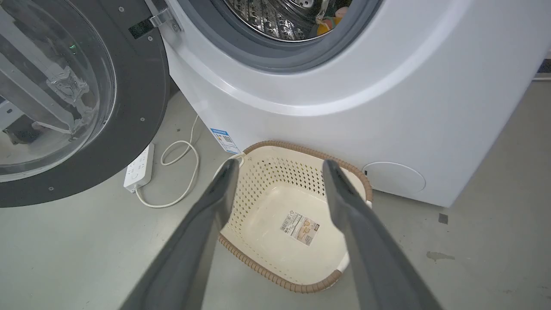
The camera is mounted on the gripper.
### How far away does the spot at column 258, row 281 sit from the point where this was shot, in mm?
Roughly 454 millimetres from the viewpoint.

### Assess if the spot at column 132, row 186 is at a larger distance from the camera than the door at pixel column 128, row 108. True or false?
true

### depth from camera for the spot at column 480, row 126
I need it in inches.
10.0 inches.

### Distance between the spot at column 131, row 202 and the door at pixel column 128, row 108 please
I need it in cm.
approx 49.2 centimetres

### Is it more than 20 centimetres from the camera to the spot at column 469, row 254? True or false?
true

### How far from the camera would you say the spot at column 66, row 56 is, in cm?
30.5 centimetres.

